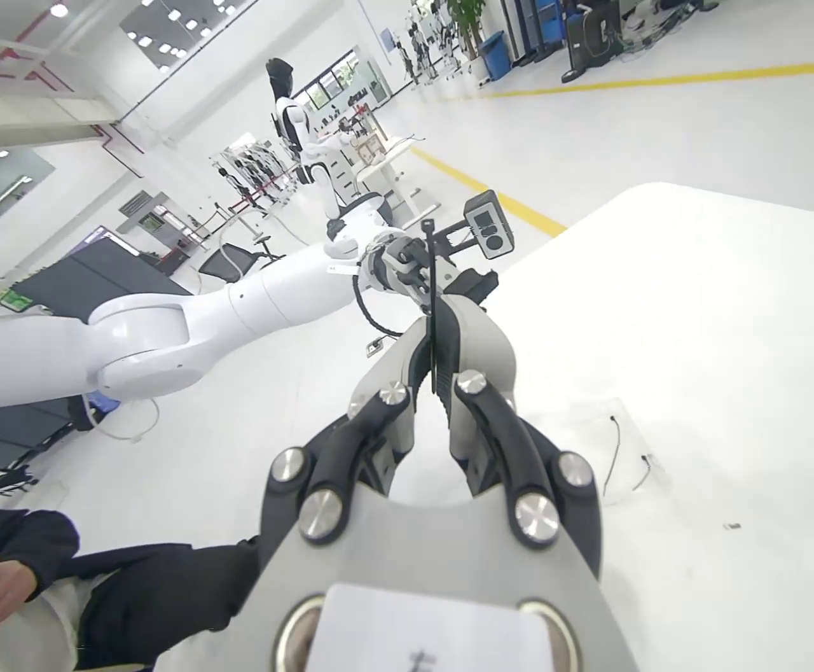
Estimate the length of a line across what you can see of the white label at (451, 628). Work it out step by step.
Actual span ~ 3.6 cm
Edge pixels: (317, 628), (549, 628)
Span in pixels = 549 - 317 = 232 px
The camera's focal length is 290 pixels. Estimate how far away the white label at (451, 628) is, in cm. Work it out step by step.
Depth = focal length * actual span / span in pixels = 290 * 3.6 / 232 = 4.5 cm
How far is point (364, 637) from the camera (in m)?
0.04
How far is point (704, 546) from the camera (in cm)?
24.8
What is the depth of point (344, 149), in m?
2.64
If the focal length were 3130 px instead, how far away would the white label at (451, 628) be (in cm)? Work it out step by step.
Depth = focal length * actual span / span in pixels = 3130 * 3.6 / 232 = 48.6 cm
